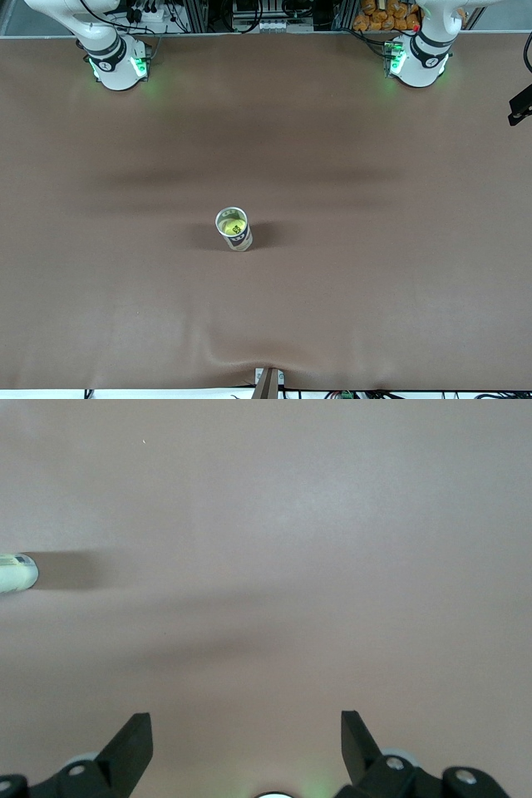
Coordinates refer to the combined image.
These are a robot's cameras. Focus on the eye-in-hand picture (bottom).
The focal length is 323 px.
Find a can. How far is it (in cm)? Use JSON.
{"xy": [17, 573], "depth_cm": 56.8}
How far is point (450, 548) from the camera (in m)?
0.61
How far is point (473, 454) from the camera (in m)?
0.57
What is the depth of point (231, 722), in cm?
68.1
